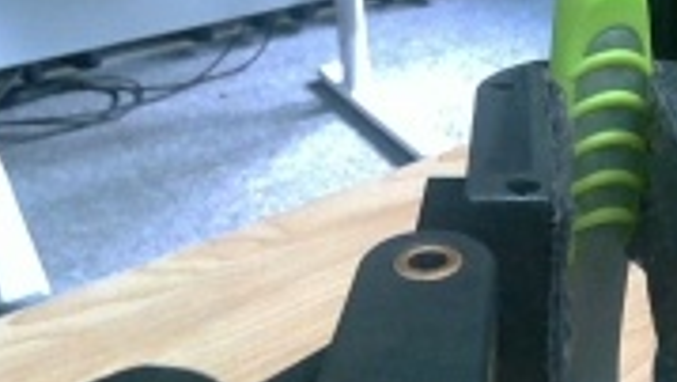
In this picture, how far from the camera is the utensil at pixel (603, 62)?
A) 2.2 cm
B) 5.8 cm
C) 9.5 cm
D) 3.6 cm
C
Could you estimate how far point (308, 285) is from the camera?
A) 61.5 cm
B) 41.4 cm
B
In this photo, does point (213, 13) lie less than 89 cm from the point the shot was taken from?
A) No
B) Yes
A
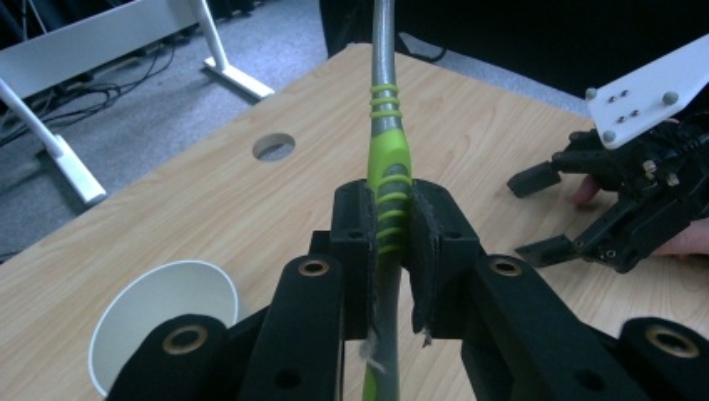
In this picture, how far from the camera is the light wooden desk at pixel (251, 218)?
A) 16.1 cm
B) 35.1 cm
B
Could you estimate how far point (453, 139) is from the camera?
A) 40.3 cm
B) 82.4 cm
A
In this photo, does point (562, 283) lie less than 12 cm from the point the shot was taken from?
A) Yes
B) No
B
